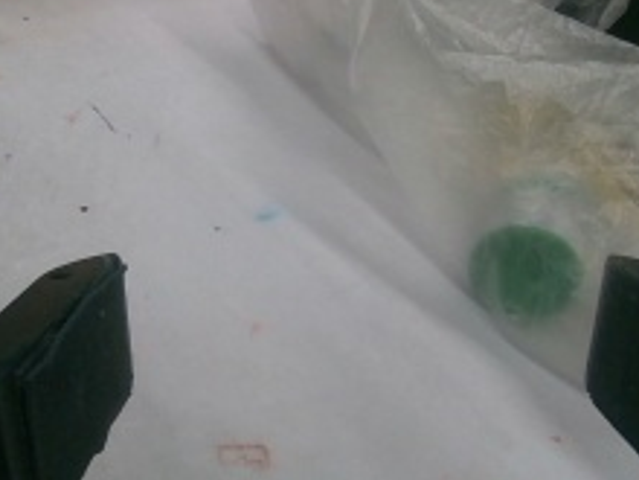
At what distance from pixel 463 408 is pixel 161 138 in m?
0.165

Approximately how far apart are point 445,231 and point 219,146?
0.103 meters

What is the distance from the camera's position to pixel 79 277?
89mm

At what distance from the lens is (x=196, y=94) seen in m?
0.306

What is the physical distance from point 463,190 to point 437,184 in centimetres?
1.3

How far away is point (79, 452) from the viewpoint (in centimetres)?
8.0

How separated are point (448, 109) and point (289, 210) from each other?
0.238 ft

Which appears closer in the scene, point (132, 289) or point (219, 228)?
point (132, 289)

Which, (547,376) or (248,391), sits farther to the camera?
(547,376)

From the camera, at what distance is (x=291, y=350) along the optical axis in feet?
0.650

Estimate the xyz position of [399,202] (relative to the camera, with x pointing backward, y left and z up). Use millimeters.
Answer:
(-278, -35, 16)

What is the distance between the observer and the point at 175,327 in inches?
7.64

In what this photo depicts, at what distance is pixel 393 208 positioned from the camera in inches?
10.78

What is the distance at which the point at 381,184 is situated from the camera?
11.23 inches

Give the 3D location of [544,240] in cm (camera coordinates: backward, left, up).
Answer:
(-21.4, -7.6, 0.0)

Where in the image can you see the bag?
(623, 144)

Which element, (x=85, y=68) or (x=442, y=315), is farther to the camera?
(x=85, y=68)

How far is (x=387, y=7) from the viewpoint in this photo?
0.259 metres
